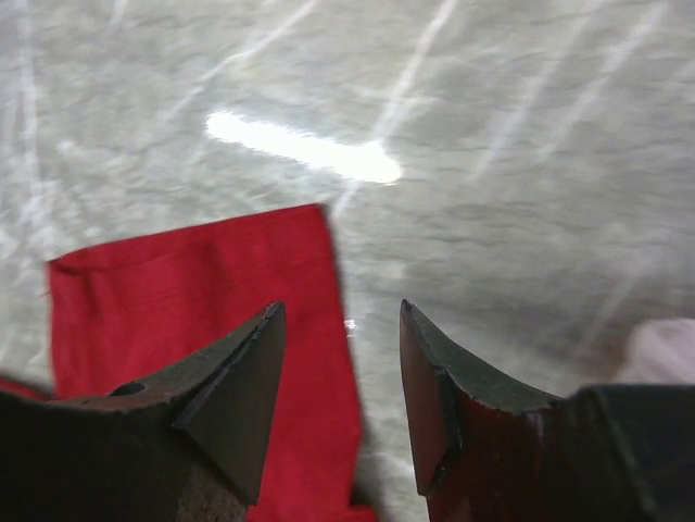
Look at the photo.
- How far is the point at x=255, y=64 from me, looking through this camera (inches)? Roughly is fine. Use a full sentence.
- The point at x=255, y=64 has a depth from the camera of 7 in.
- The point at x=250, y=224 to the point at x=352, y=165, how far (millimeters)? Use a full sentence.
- In the real scene, the point at x=250, y=224 and the point at x=352, y=165 are separated by 58 mm, point to point.
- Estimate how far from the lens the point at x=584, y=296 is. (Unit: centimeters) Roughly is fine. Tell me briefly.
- The depth of the point at x=584, y=296 is 16 cm.
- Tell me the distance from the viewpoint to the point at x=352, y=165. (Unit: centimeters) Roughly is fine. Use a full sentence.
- In camera coordinates, the point at x=352, y=165 has a depth of 18 cm.
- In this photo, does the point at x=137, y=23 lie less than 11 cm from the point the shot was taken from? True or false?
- false
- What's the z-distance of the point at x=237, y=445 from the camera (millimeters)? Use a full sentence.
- The point at x=237, y=445 lies at roughly 91 mm from the camera.
